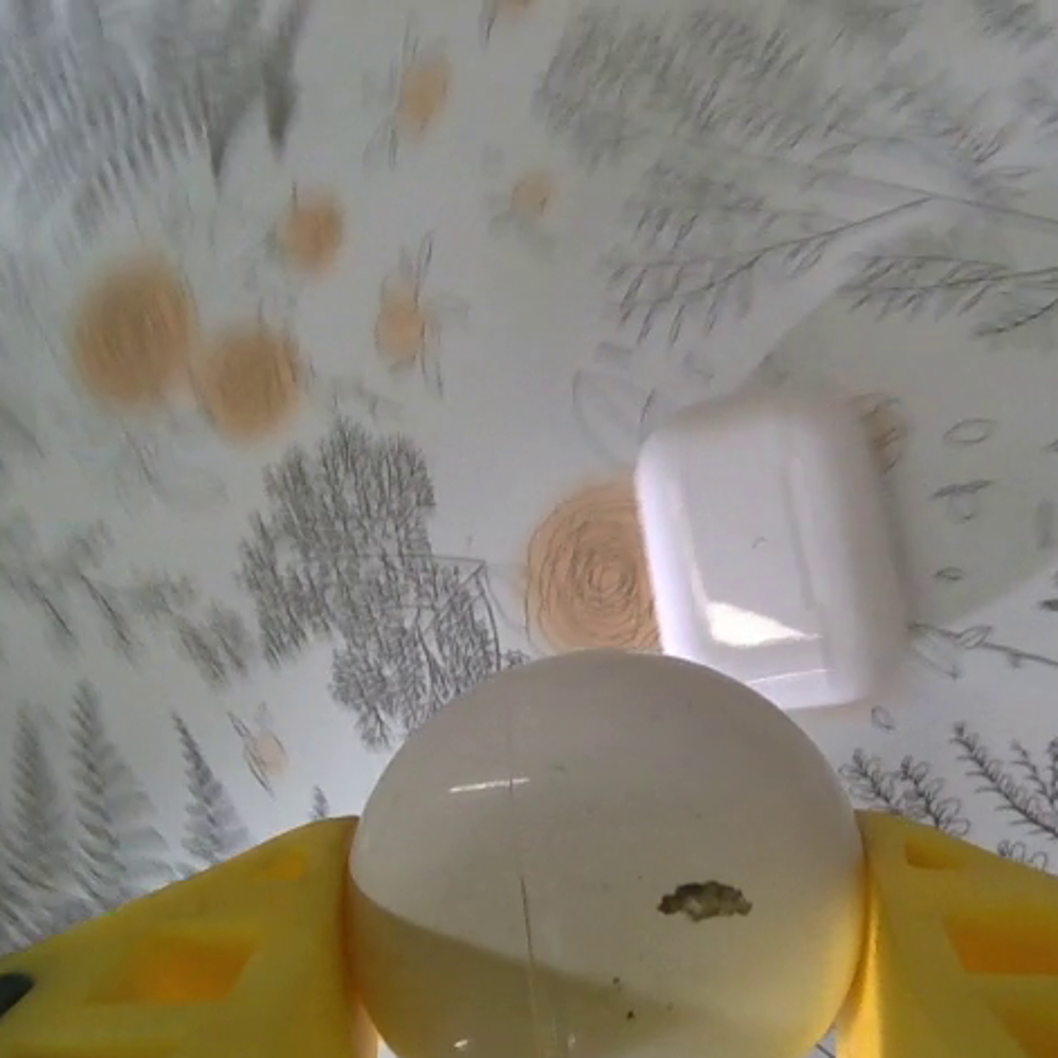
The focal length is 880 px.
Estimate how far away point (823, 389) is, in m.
0.176
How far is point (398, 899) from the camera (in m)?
0.076
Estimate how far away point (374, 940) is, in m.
0.078
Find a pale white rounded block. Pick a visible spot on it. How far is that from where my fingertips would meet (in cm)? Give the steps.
Where the fingertips would meet: at (601, 872), depth ≈ 9.3 cm
Pale white rounded block: at (607, 863), depth ≈ 7.5 cm
Forward = object depth - fingertip depth = 7.5 - 9.3 = -1.8 cm
Right of the fingertips ≈ 0.0 cm
Down from the fingertips ≈ -0.8 cm
Distance = √(forward² + right² + down²) = √((-1.8)² + 0.0² + (-0.8)²) = 2.0 cm
